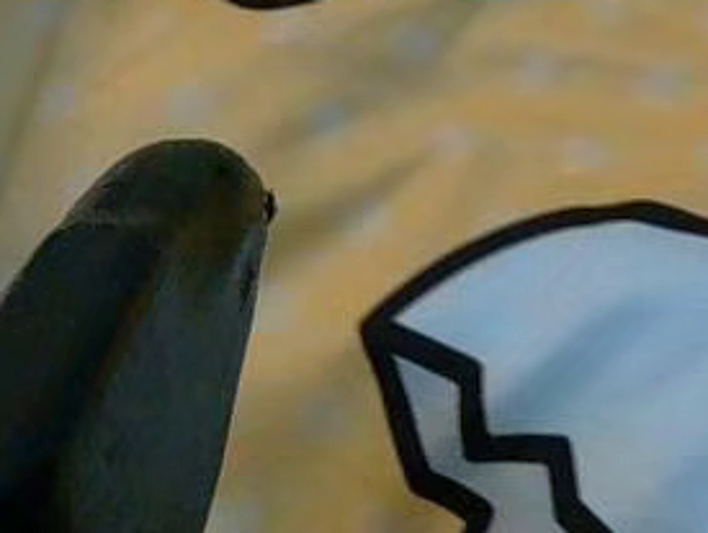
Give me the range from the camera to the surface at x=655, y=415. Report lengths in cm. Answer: 20.0
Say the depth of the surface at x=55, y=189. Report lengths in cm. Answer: 24.9
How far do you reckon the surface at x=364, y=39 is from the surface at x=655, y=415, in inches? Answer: 4.3
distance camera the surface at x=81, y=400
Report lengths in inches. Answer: 2.7
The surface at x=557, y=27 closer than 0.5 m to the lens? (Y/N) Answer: Y.
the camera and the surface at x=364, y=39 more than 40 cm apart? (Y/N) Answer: N.
